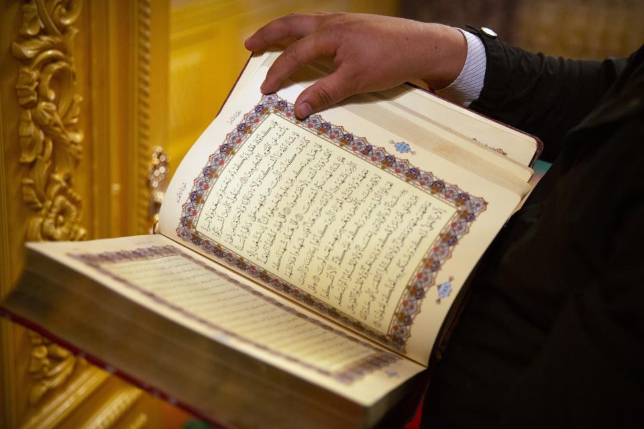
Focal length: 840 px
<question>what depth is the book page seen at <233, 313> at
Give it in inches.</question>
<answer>21.7 inches</answer>
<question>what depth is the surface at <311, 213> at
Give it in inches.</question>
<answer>23.9 inches</answer>
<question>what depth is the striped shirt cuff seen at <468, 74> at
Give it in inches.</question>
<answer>28.0 inches</answer>
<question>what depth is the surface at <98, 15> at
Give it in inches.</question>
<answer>33.4 inches</answer>
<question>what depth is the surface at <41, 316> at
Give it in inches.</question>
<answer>21.2 inches</answer>
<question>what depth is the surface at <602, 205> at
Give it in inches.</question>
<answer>20.4 inches</answer>
